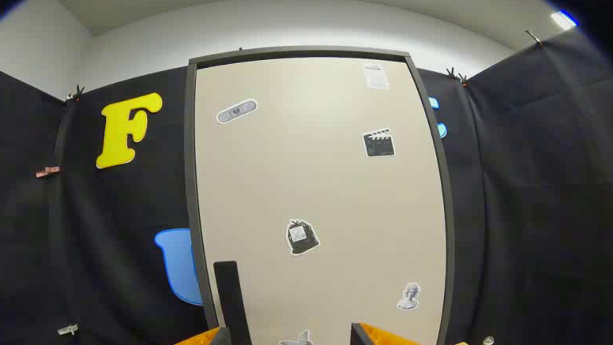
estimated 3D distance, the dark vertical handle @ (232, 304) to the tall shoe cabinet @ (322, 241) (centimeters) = 15.9
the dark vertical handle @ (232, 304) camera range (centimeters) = 29.5
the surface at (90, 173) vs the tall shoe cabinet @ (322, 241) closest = tall shoe cabinet @ (322, 241)
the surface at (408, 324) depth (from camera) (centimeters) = 31.1
